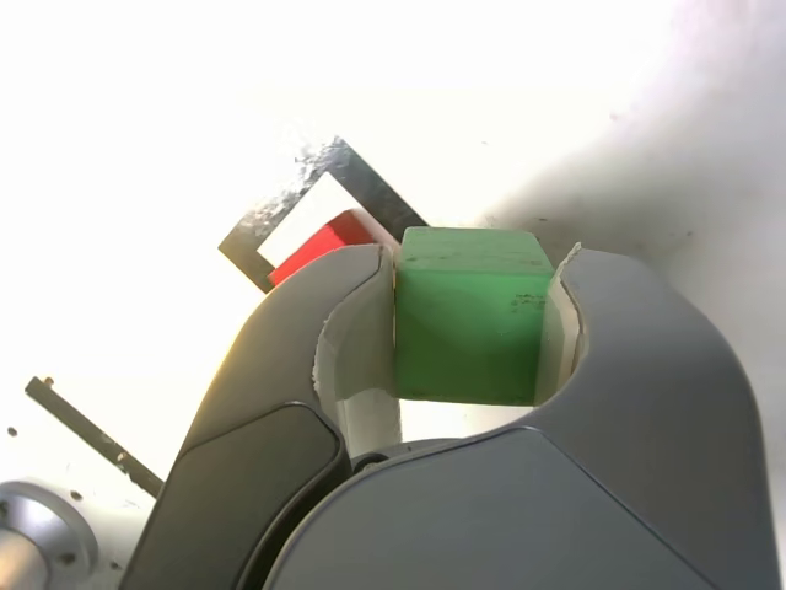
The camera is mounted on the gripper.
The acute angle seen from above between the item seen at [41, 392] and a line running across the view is 43°.
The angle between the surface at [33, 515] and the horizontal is 31°.
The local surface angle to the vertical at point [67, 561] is 61°.
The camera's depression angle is 68°.
